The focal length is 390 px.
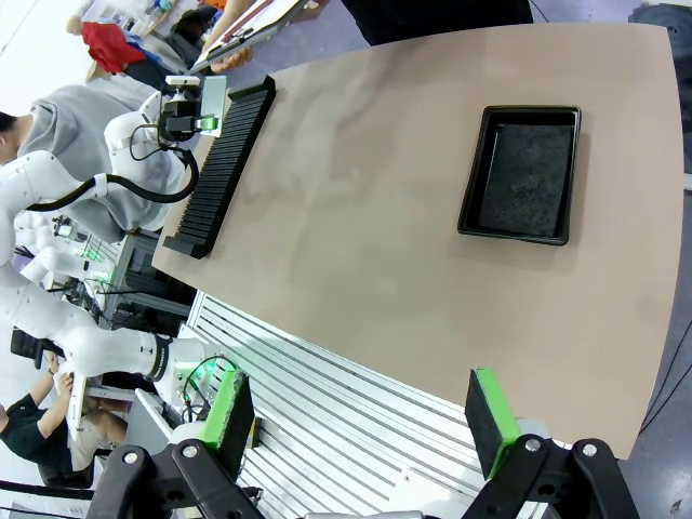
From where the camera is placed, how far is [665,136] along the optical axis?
0.34 meters

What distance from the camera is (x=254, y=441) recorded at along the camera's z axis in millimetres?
816

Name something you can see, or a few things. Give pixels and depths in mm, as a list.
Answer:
- black tray (522,174): 447 mm

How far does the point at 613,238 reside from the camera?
369 millimetres

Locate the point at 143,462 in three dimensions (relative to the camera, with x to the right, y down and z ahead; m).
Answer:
(-0.053, 0.051, 0.083)

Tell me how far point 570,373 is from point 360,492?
45.3 centimetres

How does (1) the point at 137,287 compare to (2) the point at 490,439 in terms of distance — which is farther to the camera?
(1) the point at 137,287

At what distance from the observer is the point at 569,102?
438 mm

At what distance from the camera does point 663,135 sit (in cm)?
34.6

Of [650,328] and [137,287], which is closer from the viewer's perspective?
[650,328]

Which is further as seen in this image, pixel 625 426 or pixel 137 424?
pixel 137 424

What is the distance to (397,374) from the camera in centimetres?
49.4

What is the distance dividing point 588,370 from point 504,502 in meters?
0.36

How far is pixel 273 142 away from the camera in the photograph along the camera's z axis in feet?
2.75

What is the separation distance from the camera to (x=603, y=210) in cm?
38.3

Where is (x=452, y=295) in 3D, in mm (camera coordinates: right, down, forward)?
(133, 36, 478)

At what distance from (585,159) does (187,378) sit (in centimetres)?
99.2

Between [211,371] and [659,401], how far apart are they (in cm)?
130.5
